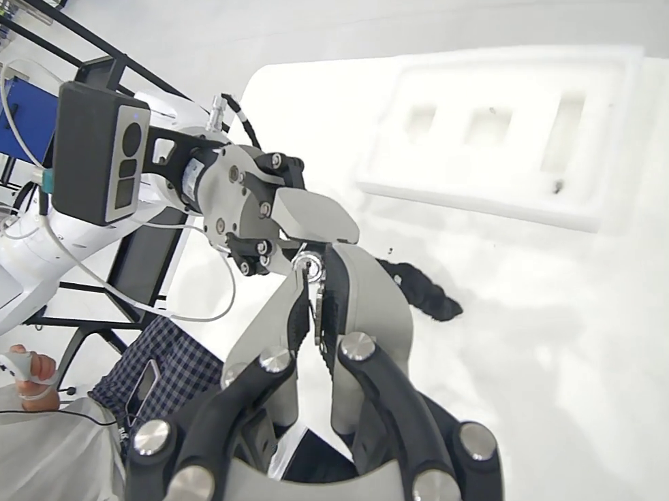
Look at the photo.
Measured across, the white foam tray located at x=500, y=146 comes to 27.8 cm.
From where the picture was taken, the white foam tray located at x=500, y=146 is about 38.8 cm away.
